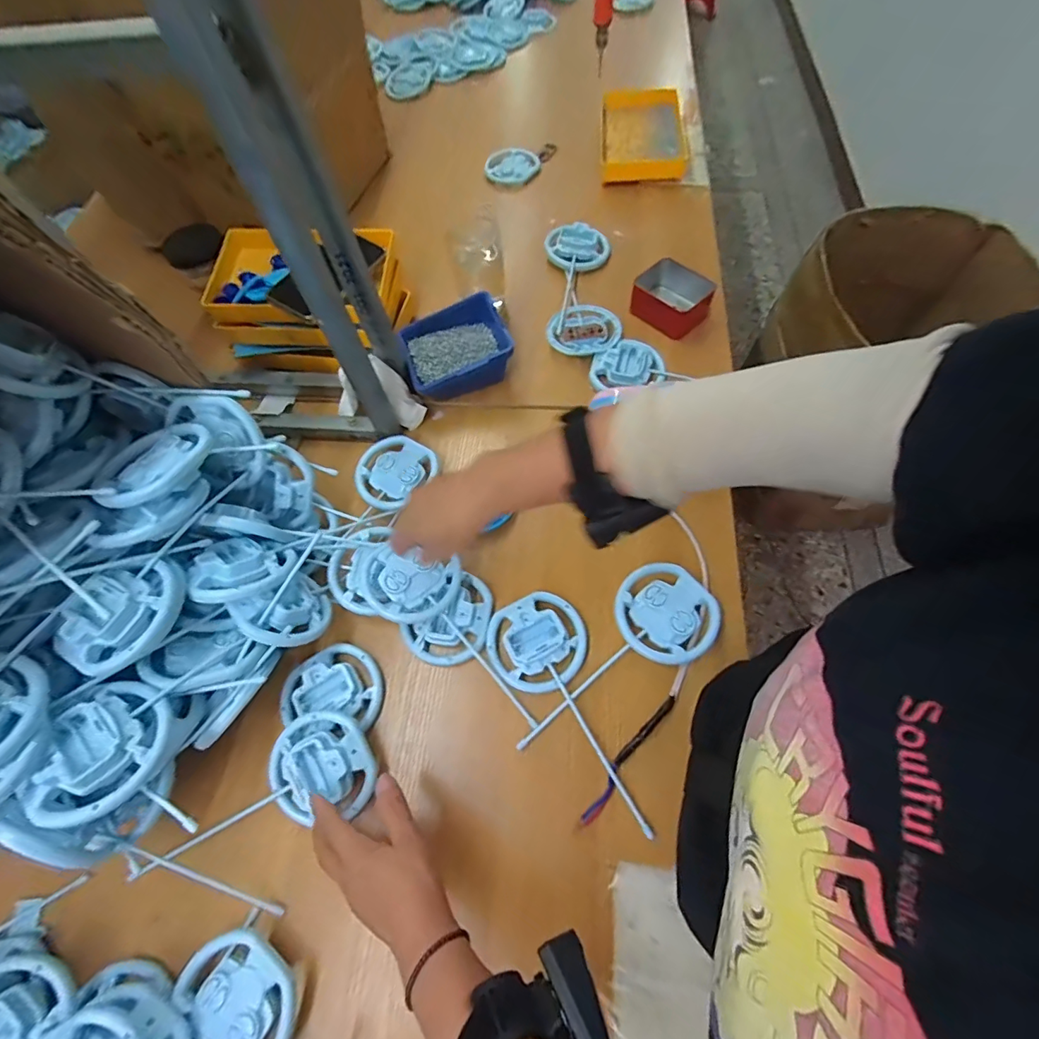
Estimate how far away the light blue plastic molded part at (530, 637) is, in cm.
50.7
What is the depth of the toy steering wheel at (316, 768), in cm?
45.8
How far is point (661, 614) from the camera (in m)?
0.495
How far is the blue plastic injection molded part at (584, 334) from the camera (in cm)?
68.9
